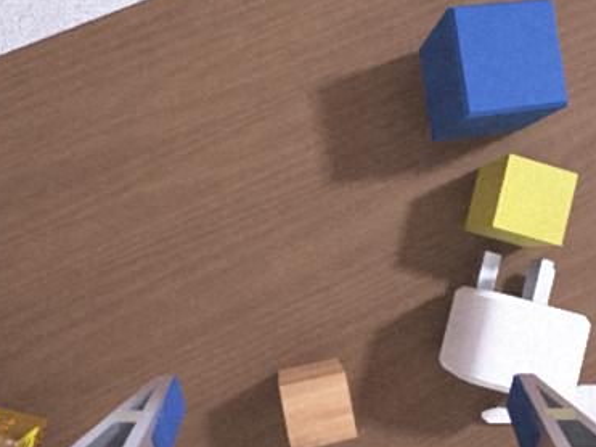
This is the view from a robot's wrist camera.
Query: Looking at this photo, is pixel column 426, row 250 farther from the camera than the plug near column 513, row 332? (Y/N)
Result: Y
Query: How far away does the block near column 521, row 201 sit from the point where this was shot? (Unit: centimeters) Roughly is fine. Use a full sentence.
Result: The range from the camera to the block near column 521, row 201 is 16 cm.
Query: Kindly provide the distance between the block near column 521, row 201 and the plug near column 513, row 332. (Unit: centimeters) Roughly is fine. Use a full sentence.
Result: Between the block near column 521, row 201 and the plug near column 513, row 332, the distance is 4 cm.
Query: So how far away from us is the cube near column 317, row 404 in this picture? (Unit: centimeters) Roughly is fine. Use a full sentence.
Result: The cube near column 317, row 404 lies at roughly 16 cm from the camera.
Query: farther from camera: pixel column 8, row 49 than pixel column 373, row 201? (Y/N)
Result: Y
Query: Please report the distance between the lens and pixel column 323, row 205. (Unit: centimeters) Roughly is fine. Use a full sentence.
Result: In this image, the depth of pixel column 323, row 205 is roughly 19 cm.
